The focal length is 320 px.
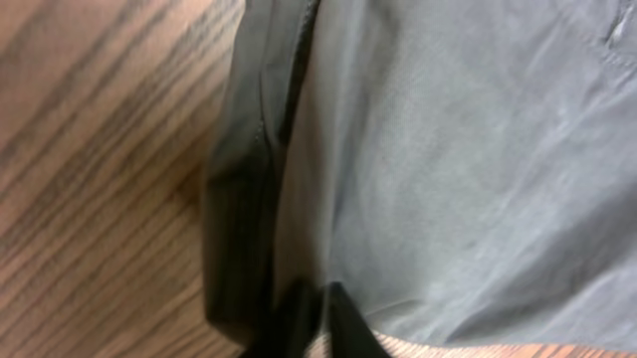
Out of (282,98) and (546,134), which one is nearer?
(282,98)

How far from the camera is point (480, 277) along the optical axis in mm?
162

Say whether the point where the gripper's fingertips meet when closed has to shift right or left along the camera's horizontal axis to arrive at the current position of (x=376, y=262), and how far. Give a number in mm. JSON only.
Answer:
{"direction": "right", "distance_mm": 27}

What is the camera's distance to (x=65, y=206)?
12.4 cm

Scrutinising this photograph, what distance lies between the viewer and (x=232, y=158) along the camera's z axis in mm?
128

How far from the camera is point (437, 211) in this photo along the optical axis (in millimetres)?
148

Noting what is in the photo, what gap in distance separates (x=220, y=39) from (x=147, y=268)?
0.10 m

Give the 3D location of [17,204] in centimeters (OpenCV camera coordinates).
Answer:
(-11.4, 0.9, 12.1)

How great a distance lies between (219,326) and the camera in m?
0.15

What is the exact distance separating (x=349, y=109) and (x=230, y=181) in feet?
0.18

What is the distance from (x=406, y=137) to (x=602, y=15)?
0.10 metres

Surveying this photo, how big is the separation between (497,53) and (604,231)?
11.7 centimetres

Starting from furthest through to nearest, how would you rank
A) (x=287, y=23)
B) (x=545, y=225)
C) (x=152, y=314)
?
(x=545, y=225) > (x=152, y=314) > (x=287, y=23)

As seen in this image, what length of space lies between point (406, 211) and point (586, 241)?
107 mm

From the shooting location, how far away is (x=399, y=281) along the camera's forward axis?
15.4 centimetres

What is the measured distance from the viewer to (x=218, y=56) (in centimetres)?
12.2

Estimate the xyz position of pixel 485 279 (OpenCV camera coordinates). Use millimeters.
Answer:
(84, 51, 163)

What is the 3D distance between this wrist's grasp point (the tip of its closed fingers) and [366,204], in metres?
0.06

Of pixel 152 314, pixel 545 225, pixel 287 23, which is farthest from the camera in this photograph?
pixel 545 225

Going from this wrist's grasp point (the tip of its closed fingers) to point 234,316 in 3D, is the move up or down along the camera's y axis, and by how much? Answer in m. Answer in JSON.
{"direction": "down", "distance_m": 0.028}

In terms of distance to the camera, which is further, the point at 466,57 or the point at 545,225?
the point at 545,225

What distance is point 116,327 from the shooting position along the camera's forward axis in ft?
0.46

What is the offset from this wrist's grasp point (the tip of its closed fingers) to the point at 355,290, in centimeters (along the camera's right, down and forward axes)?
(1.8, 1.8, 5.7)

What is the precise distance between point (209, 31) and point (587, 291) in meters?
0.23

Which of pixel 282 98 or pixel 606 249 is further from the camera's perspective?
pixel 606 249

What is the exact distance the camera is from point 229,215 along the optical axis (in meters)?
0.13

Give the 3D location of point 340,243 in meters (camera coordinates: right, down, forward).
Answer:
(0.009, 0.028, 0.143)
